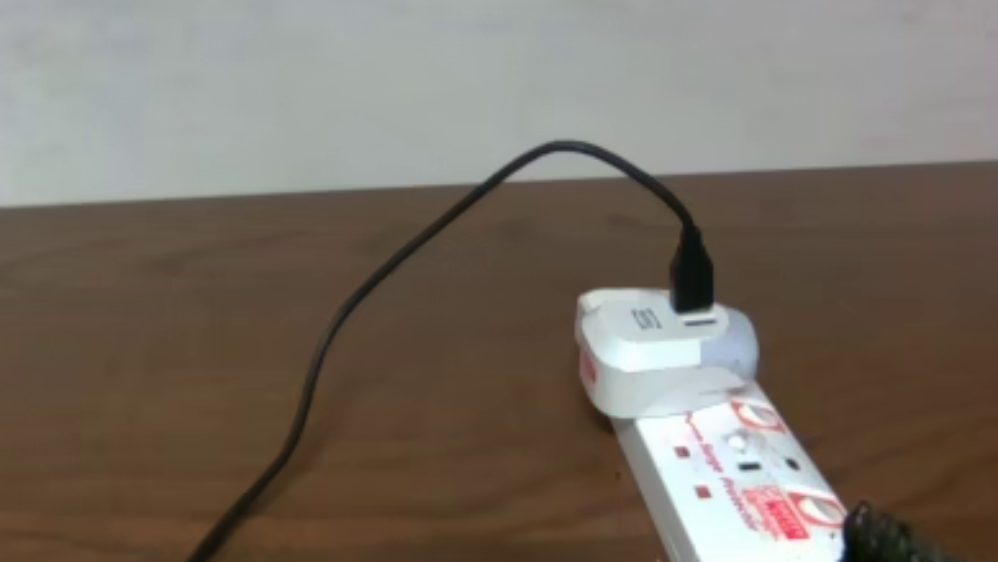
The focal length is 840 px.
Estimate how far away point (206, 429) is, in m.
0.39
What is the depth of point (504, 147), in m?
0.61
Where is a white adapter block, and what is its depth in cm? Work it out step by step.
Location: (745, 506)
Edge pixels: (673, 561), (831, 494)
Apparent size = √((831 − 673)² + (561 − 494)²) = 172 px
True size ≈ 6.3 cm
Distance from the camera = focal length × true size / apparent size = 840 × 6.3 / 172 = 30.8 cm
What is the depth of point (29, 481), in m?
0.36
